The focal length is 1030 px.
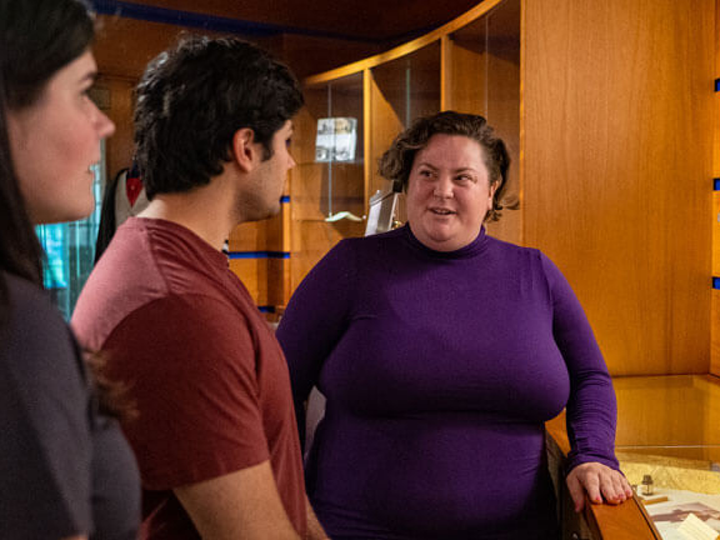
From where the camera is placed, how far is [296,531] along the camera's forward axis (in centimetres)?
140

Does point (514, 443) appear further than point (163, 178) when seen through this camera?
Yes

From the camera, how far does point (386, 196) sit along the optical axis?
460 cm

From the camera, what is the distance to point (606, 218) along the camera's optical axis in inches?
126

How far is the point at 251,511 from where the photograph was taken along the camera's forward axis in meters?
1.29

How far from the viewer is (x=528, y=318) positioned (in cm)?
212

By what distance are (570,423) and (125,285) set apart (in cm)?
117

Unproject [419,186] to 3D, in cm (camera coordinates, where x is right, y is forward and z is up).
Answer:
(13, 218, 17)

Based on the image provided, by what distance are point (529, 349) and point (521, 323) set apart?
62 mm

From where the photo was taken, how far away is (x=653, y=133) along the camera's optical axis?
3.21m

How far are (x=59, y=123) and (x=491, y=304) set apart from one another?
1.33m

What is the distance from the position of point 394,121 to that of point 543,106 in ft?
6.87

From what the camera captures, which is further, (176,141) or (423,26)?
(423,26)

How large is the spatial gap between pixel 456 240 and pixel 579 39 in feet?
4.47

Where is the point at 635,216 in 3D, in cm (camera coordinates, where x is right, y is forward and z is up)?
(88, 320, 17)

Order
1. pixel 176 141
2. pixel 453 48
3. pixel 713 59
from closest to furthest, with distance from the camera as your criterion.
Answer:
pixel 176 141
pixel 713 59
pixel 453 48

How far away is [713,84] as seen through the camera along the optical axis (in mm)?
3191

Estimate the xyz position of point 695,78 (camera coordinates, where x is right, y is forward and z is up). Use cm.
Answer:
(107, 320, 62)

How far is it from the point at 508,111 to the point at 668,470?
2.24 meters

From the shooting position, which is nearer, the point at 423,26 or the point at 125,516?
the point at 125,516

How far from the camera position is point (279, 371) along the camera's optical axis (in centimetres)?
141

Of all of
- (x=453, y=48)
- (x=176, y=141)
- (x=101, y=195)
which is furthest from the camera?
(x=101, y=195)

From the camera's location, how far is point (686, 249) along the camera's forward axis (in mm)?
3176
